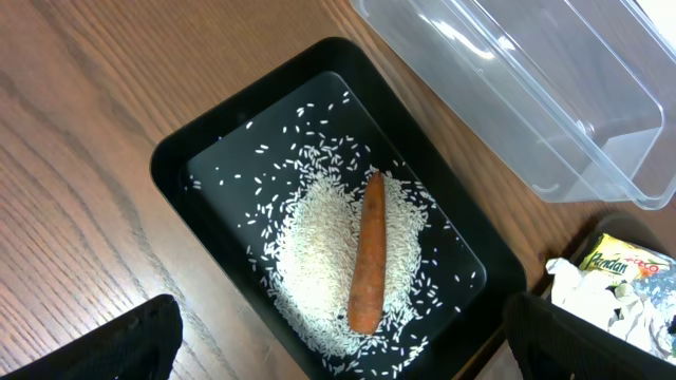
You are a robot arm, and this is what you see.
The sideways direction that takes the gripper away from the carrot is left.
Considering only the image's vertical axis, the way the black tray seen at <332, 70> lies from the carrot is up.
